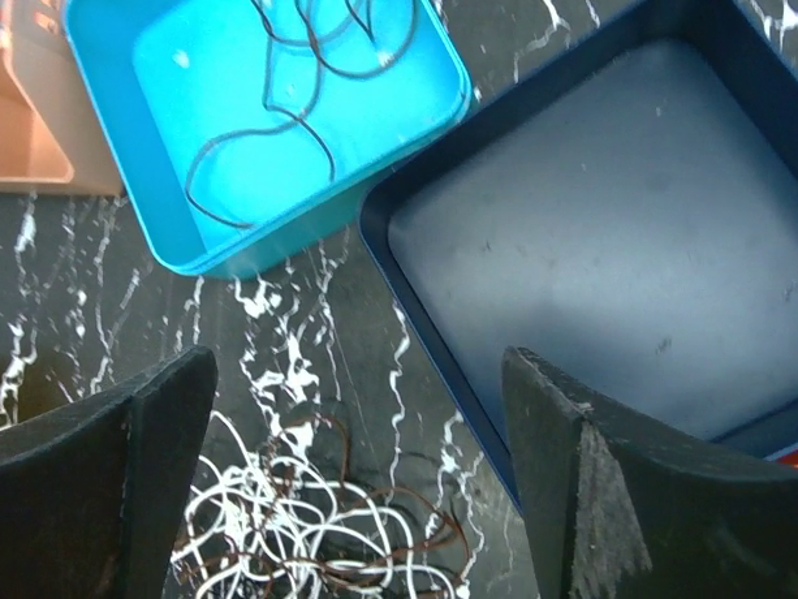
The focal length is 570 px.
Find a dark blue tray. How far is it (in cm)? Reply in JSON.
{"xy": [645, 227], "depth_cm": 27.9}
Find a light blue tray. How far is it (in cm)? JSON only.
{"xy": [165, 31], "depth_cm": 36.5}
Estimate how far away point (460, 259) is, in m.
0.30
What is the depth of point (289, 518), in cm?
33.1
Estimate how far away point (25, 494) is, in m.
0.07
